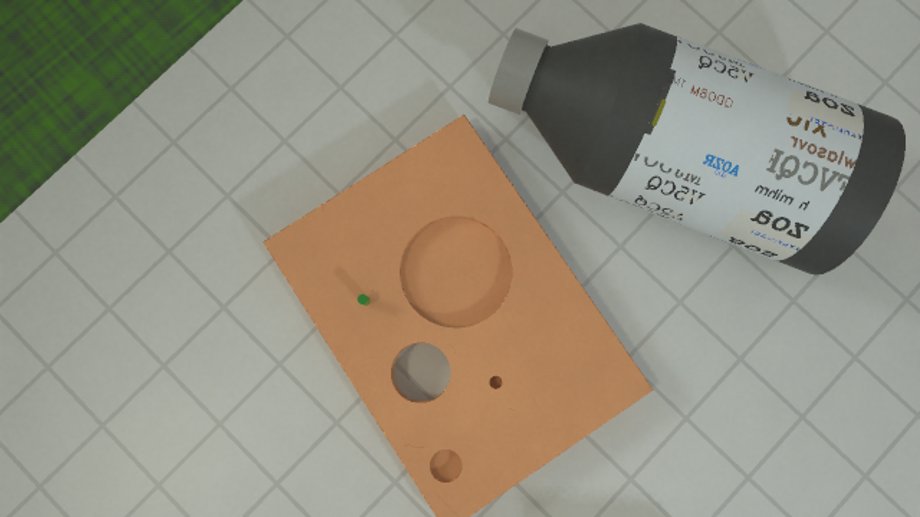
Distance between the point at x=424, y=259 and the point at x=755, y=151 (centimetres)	12.9
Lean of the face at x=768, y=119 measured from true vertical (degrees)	86
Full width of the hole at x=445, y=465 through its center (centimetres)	1.3
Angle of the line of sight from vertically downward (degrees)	8
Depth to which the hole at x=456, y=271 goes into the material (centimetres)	0.5
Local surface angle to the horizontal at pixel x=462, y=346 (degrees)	0
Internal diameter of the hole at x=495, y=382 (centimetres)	0.5
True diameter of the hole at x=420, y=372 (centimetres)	2.3
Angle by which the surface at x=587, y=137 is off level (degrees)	56
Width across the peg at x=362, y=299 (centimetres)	0.4
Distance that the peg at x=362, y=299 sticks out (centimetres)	0.8
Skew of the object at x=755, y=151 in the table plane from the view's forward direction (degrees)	70
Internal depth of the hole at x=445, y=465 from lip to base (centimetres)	0.4
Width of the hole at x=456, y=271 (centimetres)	4.5
